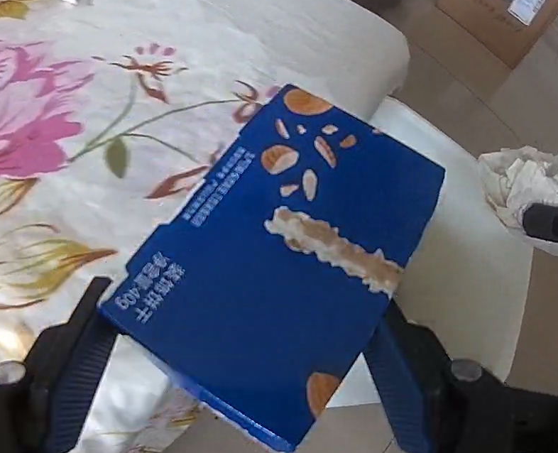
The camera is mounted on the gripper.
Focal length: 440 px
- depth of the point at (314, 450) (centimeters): 47.5
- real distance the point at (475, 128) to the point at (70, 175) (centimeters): 89.7
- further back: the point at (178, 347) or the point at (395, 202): point at (395, 202)
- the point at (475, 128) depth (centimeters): 88.7
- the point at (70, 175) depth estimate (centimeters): 19.8
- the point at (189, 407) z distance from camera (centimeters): 29.1
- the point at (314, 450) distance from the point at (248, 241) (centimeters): 45.9
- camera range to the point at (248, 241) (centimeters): 10.5
